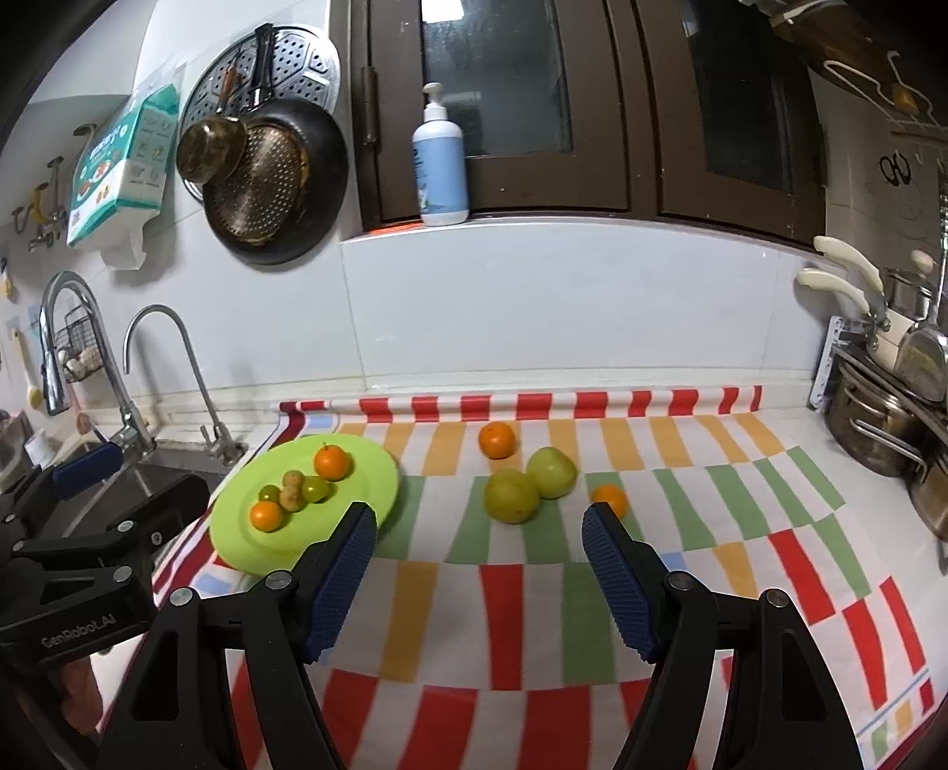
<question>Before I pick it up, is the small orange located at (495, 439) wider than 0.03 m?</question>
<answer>yes</answer>
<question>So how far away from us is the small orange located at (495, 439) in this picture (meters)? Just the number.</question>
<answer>0.397</answer>
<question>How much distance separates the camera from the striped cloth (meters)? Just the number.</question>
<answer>0.214</answer>
